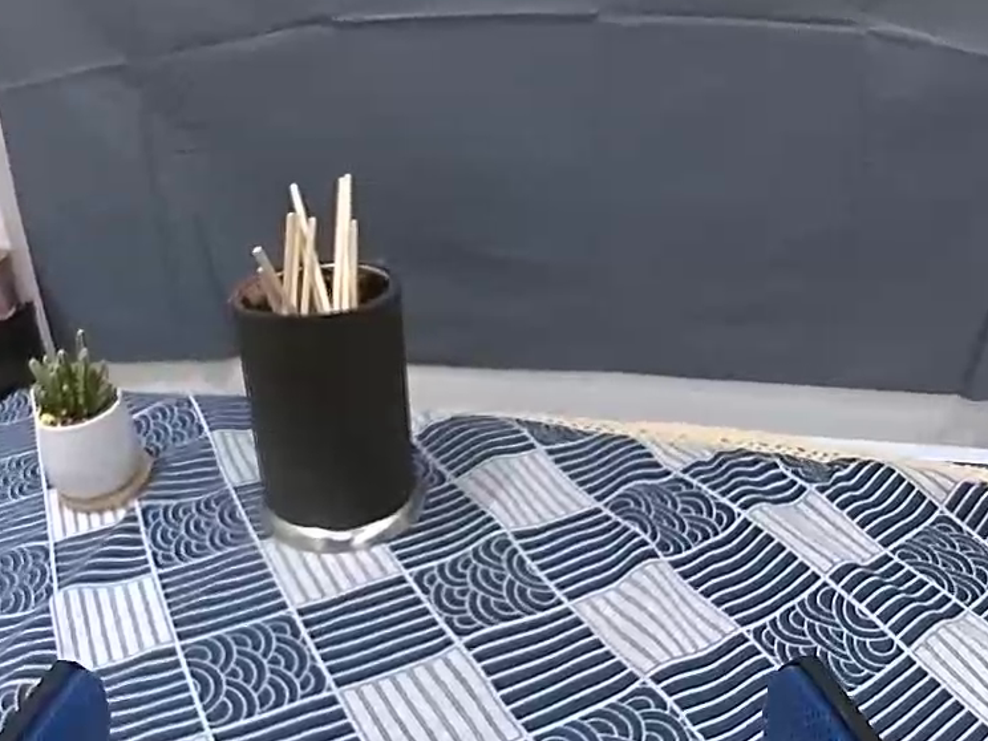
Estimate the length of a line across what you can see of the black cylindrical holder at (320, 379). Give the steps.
True span ≈ 10.0 cm
Edge pixels: (252, 420), (407, 400)
Apparent span = sqrt((407 - 252)^2 + (420 - 400)^2) = 156 px
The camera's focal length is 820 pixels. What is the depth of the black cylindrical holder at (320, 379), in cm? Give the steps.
Depth = focal length * true span / apparent span = 820 * 10.0 / 156 = 52.6 cm
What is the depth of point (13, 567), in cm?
53.2
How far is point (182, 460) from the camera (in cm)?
63.7
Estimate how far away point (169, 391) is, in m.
0.743
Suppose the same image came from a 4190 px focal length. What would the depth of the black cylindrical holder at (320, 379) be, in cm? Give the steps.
Depth = focal length * true span / apparent span = 4190 * 10.0 / 156 = 268.6 cm
